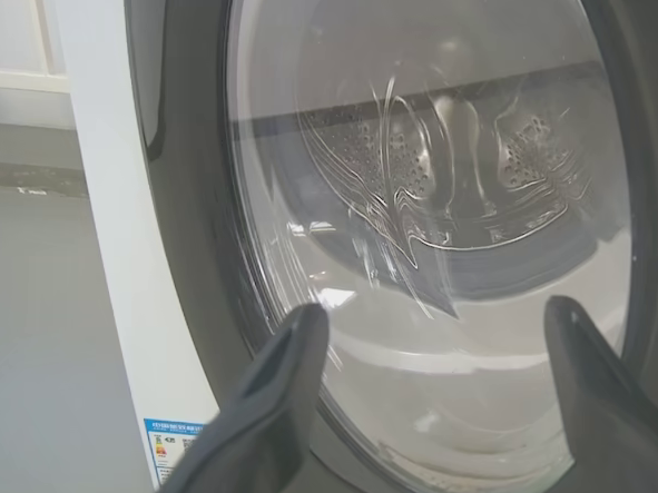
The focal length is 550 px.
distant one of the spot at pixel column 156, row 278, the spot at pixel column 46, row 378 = spot at pixel column 46, row 378
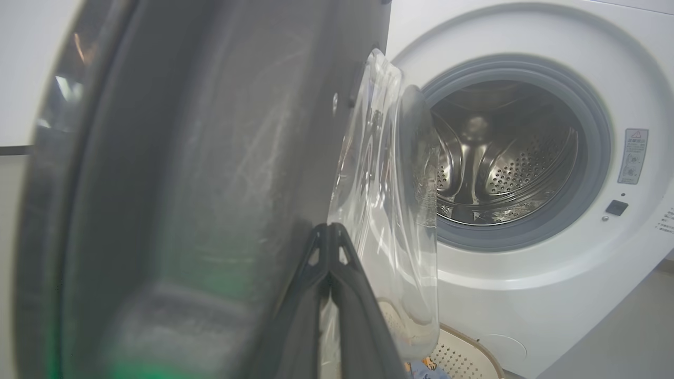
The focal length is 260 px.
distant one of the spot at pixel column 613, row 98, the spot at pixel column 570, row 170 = spot at pixel column 570, row 170
